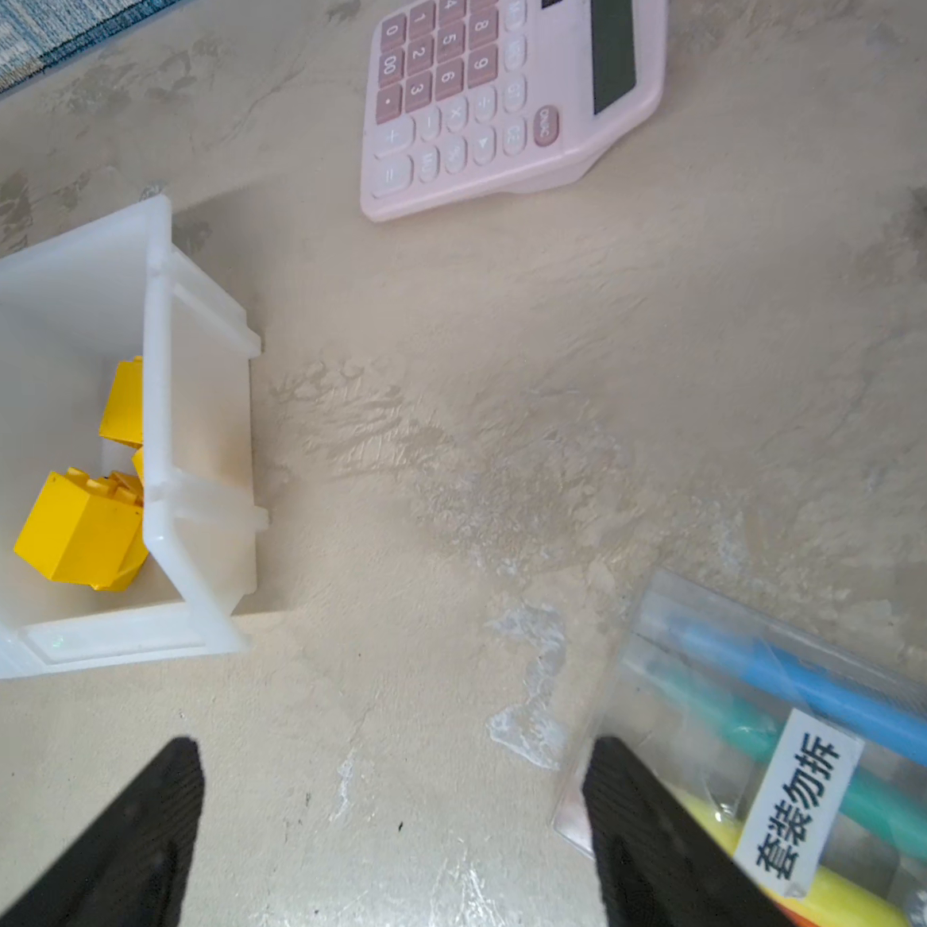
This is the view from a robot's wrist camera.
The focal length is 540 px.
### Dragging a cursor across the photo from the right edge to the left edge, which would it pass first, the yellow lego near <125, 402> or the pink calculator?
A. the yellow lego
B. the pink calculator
B. the pink calculator

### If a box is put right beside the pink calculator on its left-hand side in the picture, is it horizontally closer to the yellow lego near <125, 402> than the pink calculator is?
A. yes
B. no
A. yes

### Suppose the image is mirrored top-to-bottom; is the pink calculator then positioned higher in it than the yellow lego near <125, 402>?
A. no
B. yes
A. no

